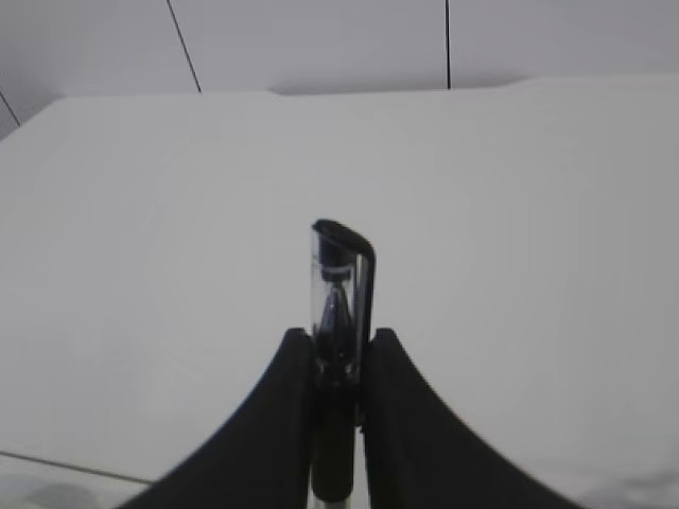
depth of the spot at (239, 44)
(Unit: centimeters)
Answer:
About 76.5 centimeters.
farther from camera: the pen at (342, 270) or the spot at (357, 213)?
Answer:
The spot at (357, 213).
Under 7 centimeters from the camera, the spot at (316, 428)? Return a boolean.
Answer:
False
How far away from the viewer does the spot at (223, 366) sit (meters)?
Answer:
About 0.418 meters.
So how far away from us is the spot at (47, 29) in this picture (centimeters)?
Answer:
About 82.9 centimeters.
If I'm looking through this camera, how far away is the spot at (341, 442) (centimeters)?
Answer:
About 11.3 centimeters.
